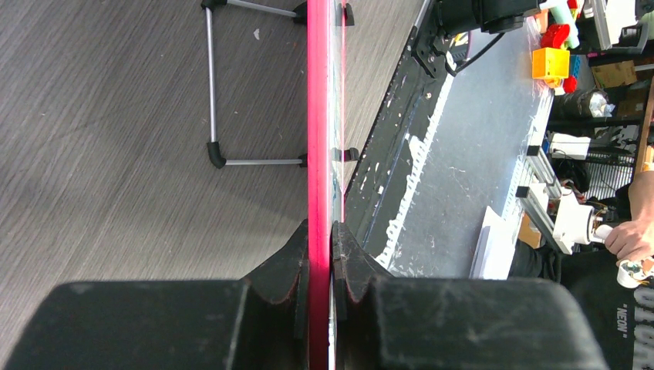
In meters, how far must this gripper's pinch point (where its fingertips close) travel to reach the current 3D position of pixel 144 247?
0.204

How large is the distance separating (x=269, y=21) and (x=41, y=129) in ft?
0.728

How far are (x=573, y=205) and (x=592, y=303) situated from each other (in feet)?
0.947

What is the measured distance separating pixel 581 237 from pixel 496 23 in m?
0.761

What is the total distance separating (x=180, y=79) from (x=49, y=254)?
0.169 m

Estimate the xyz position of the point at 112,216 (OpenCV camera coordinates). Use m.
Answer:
(-0.171, 0.023, 0.264)

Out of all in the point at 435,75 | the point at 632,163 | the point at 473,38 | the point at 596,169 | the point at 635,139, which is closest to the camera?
the point at 435,75

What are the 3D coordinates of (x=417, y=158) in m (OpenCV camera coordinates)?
(0.142, -0.045, 0.523)

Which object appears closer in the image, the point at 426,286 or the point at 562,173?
the point at 426,286

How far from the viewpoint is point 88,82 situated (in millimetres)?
247

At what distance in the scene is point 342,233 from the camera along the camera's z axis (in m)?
0.120

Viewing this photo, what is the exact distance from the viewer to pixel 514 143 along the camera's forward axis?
0.771 m

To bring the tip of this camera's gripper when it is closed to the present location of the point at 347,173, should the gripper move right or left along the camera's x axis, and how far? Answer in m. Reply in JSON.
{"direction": "right", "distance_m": 0.029}

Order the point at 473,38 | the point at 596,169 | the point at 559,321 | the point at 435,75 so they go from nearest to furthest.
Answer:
the point at 559,321
the point at 435,75
the point at 473,38
the point at 596,169

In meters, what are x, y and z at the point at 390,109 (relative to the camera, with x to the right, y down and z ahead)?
(0.091, -0.111, 0.475)

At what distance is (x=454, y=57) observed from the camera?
56.7 cm

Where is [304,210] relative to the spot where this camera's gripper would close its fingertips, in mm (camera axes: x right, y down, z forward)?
(-24, 10, 239)

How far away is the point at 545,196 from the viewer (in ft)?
2.973

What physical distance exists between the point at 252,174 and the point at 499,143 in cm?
59.1

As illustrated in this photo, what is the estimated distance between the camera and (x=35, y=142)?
23.0 centimetres

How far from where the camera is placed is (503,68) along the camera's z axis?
705mm

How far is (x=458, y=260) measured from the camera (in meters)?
0.633

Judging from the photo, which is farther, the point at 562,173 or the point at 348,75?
the point at 562,173

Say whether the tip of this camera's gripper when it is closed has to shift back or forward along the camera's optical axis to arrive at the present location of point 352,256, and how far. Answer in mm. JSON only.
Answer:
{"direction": "back", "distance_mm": 52}

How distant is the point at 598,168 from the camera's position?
330.9 cm

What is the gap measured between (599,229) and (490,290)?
1145 mm

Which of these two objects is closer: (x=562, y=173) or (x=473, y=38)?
(x=473, y=38)
